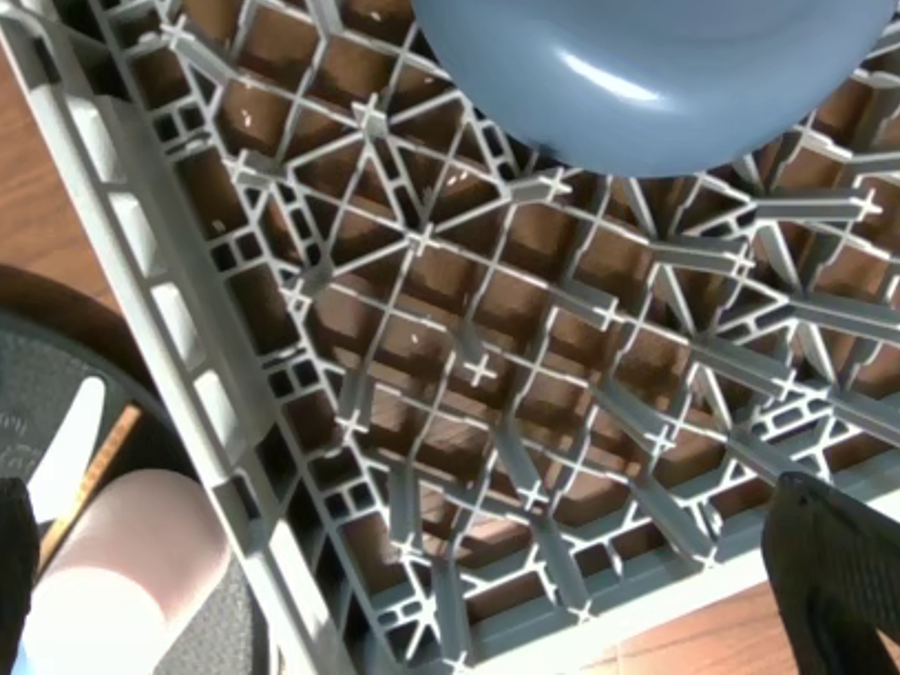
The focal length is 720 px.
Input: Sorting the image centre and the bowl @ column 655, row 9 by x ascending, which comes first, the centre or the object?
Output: The centre.
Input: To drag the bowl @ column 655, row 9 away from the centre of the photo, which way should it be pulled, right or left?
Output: Right.
